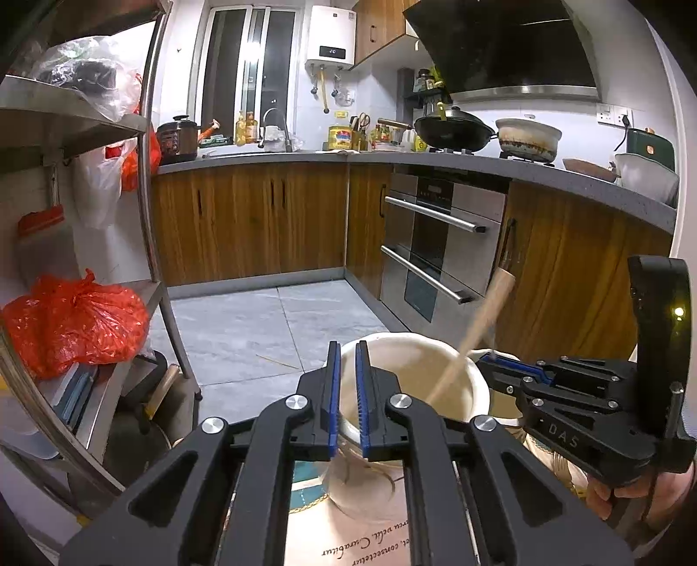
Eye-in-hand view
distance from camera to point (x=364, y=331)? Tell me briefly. Maybe 1234 millimeters.
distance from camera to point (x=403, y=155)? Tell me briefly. Maybe 872 millimeters.
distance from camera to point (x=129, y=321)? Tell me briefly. Maybe 371 millimeters.
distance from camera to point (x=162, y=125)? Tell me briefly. Maybe 1023 millimeters.
